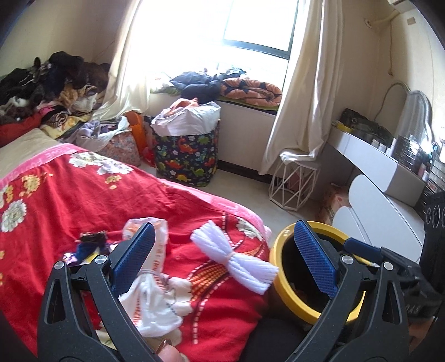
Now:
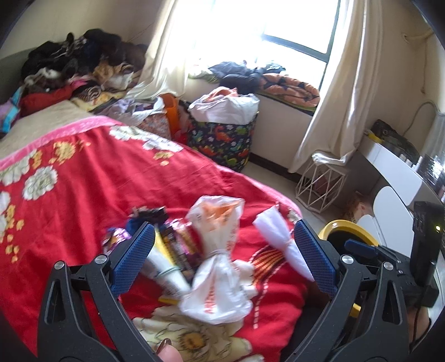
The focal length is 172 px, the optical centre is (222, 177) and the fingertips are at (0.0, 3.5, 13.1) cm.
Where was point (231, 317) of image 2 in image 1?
[148, 332]
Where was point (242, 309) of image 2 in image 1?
[160, 325]
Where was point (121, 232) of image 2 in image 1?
[69, 256]
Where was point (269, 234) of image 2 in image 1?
[208, 249]
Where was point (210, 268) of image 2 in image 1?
[135, 287]
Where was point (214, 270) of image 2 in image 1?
[139, 289]
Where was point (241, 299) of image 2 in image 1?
[164, 316]
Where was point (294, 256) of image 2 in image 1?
[236, 271]
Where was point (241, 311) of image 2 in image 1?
[159, 327]
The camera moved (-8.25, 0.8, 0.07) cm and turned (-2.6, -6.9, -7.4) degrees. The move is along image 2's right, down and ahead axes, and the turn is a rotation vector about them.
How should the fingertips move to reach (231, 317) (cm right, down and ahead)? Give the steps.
Same point in image 1: (148, 332)
Lens distortion: too large to triangulate
Depth by eye ≈ 11.5 cm
Right of the camera ≈ 0.8 cm
Down from the camera ≈ 12.5 cm
Offset = (right, down, depth) - fingertips = (0.8, 12.5, 11.5) - (0.0, 3.5, 13.1) = (0.8, 9.0, -1.6) cm
Is that point where the fingertips would close? no
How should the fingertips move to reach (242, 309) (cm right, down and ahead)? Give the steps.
Same point in image 1: (160, 325)
Lens distortion: too large to triangulate
Depth by eye ≈ 12.7 cm
Right of the camera ≈ 1.9 cm
Down from the camera ≈ 12.6 cm
Offset = (right, down, depth) - fingertips = (1.9, 12.6, 12.7) - (0.0, 3.5, 13.1) = (1.9, 9.1, -0.4) cm
Is that point where the fingertips would close? no
